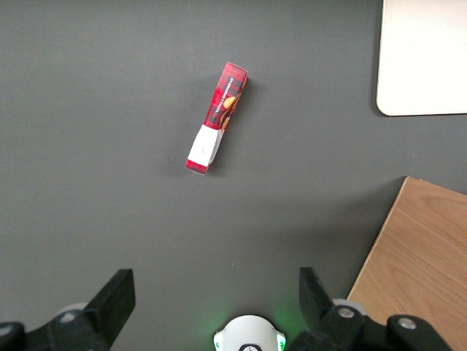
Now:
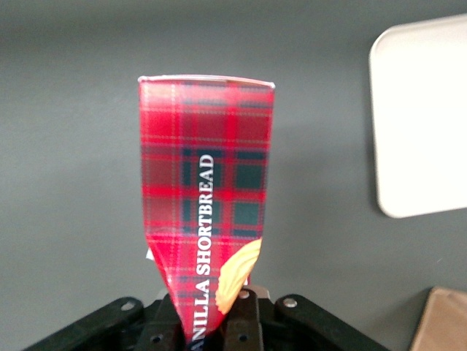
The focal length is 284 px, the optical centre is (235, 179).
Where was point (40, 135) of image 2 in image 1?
[153, 21]
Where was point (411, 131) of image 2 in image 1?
[407, 54]
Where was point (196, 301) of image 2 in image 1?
moved
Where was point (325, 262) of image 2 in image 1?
[331, 144]
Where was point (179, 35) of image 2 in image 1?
out of view
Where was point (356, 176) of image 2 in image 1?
[363, 82]
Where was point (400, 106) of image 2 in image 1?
[402, 34]
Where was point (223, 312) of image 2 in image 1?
moved
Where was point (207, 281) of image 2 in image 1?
moved
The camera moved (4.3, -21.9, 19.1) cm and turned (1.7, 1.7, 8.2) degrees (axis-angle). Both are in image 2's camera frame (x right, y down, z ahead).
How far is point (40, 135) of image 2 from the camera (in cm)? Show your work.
Same point in image 1: (153, 21)
Lens distortion: small
Corrected for the turn = (153, 21) rotated by (-1.7, -1.7, -8.2) degrees = (124, 44)
Shift in y = 44 − 135 = -91 px
Pixels from centre = 44 − 179 = -135 px
Depth = (focal length × move down − pixels from centre × move ahead) ÷ shift = (284 × (-21.9) − (-135) × 19.1) ÷ (-91) = (-6219.6 − (-2578.5)) ÷ (-91) = -3641.1 ÷ (-91) = 40.0 cm
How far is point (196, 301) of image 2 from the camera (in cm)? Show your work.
Same point in image 1: it moved, so can't triangulate
Estimated depth ≈ 9.3 cm
